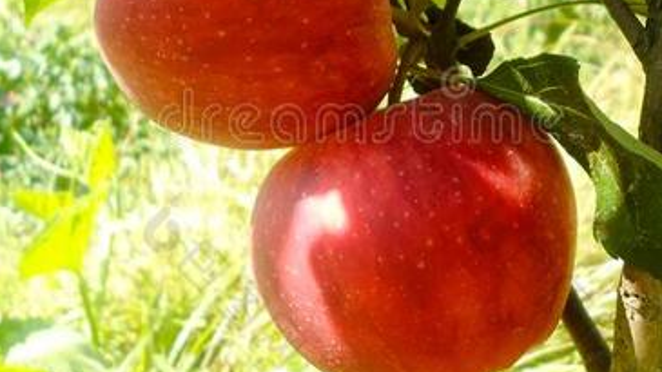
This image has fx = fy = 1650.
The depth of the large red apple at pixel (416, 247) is 37.8 cm.
